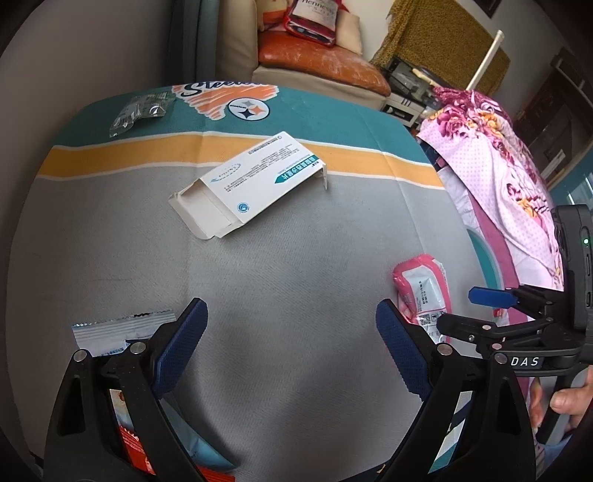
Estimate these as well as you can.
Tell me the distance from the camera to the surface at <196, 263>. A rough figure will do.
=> Approximately 164 mm.
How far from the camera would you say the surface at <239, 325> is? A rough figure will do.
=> Approximately 152 mm.
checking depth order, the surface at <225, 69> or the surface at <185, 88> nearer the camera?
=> The surface at <185, 88> is in front.
